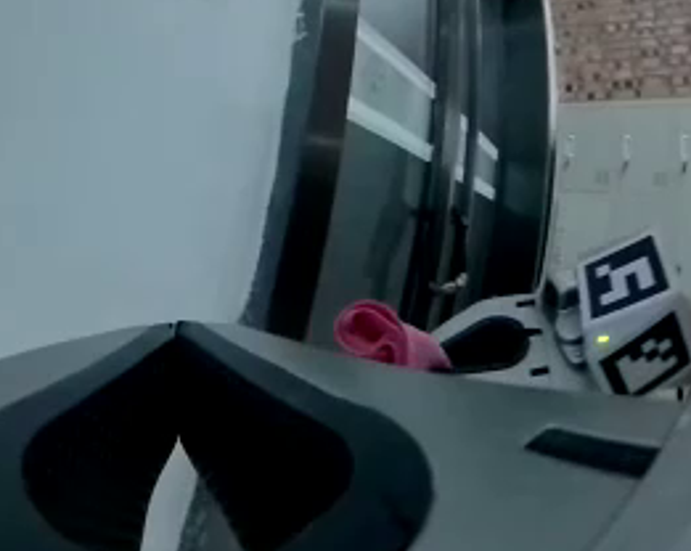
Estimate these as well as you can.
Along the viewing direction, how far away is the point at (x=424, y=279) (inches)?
49.3in
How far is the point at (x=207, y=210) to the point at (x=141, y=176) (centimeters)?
7.7cm
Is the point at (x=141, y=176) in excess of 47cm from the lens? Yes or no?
No
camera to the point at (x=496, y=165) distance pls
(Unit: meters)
1.984m
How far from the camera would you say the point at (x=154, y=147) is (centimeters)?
28.5cm
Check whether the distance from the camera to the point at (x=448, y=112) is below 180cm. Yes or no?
Yes
